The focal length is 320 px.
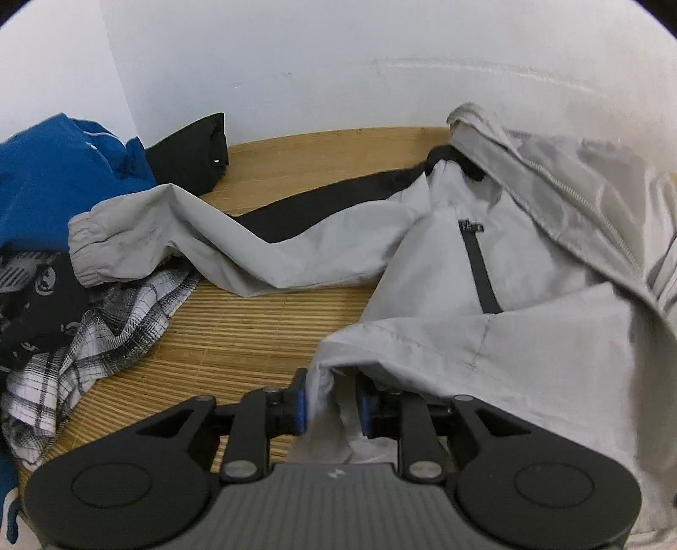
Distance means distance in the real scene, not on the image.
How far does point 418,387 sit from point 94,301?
0.31 metres

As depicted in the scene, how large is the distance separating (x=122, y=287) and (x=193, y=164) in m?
0.30

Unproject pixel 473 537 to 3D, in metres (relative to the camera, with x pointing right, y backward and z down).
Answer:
(0.022, -0.037, 0.040)

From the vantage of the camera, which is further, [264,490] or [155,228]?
[155,228]

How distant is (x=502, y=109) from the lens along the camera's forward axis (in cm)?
49.0

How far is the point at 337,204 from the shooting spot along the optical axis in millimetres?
335

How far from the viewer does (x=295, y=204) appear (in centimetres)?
34.9

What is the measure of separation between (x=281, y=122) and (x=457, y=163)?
1.421ft

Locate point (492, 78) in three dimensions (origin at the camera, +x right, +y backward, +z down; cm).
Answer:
(30.1, -44.7, -42.3)

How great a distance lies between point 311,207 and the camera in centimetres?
33.8

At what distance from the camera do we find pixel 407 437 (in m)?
0.07

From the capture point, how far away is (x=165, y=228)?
0.26 metres

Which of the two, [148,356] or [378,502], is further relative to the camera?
[148,356]

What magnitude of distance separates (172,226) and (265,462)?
268mm

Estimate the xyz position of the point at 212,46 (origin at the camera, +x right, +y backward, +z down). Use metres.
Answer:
(-0.265, -0.468, -0.528)

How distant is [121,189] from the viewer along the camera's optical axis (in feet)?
1.25

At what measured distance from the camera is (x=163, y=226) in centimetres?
26.1

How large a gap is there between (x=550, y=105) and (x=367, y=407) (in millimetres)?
700

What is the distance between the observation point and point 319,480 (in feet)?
0.18

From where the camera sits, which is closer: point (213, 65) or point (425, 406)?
point (425, 406)

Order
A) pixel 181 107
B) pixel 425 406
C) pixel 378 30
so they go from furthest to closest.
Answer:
pixel 181 107 > pixel 378 30 > pixel 425 406

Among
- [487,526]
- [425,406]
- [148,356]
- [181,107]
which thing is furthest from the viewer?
[181,107]

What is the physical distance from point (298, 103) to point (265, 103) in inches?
2.98
